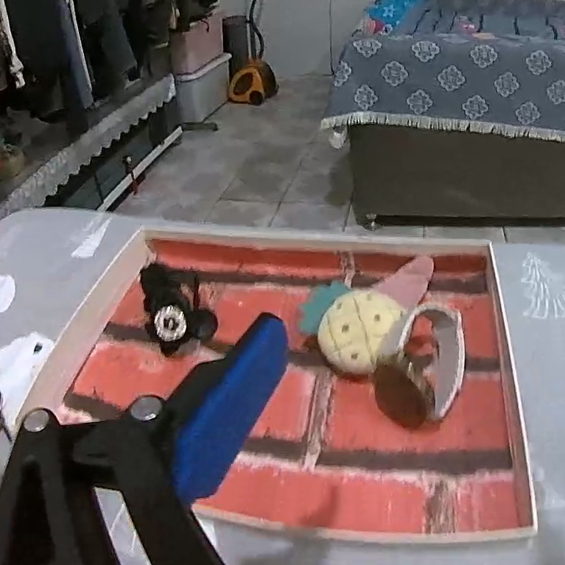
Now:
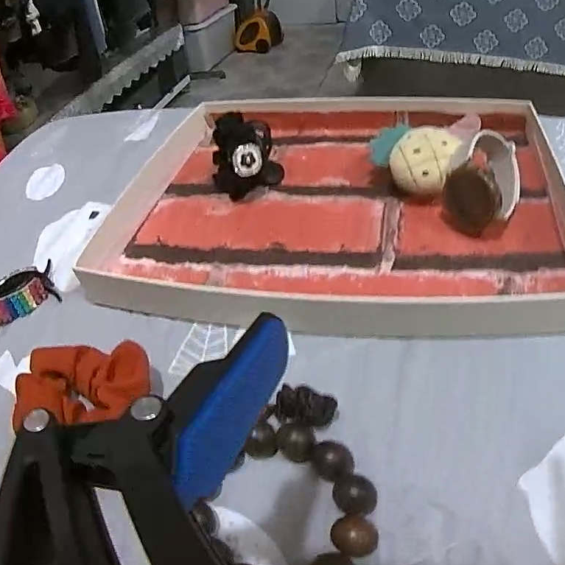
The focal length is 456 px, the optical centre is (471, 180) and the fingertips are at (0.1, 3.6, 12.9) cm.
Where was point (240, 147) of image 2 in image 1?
[162, 310]
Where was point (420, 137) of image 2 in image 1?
[351, 308]
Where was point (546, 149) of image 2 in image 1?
[500, 311]
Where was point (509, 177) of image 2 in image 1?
[451, 356]
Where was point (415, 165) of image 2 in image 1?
[343, 346]
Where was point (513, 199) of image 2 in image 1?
[454, 387]
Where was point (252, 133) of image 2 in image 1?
[175, 292]
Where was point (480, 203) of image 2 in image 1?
[410, 405]
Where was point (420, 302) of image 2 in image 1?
[333, 537]
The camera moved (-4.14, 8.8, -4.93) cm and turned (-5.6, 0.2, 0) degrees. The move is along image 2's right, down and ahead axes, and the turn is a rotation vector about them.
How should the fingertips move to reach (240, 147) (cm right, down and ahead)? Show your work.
Match in image 1: (162, 310)
Lens distortion: too large to triangulate
Depth ≈ 30.2 cm
Right of the camera ≈ -16.9 cm
Down from the camera ≈ -2.4 cm
Offset = (right, down, depth) - fingertips = (-16.9, -2.4, 30.2) - (0.1, 3.6, 12.9) = (-17.0, -6.0, 17.3) cm
Between the fingers? no
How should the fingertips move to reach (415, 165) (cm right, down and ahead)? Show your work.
Match in image 1: (343, 346)
Lens distortion: too large to triangulate
Depth ≈ 32.3 cm
Right of the camera = (x - centre x) * depth / focal length = (415 - 471) * 32.3 / 456 = -4.0 cm
Down from the camera = (y - centre y) * depth / focal length = (165 - 180) * 32.3 / 456 = -1.1 cm
Offset = (right, down, depth) - fingertips = (-4.0, -1.1, 32.3) - (0.1, 3.6, 12.9) = (-4.1, -4.7, 19.4) cm
Between the fingers? no
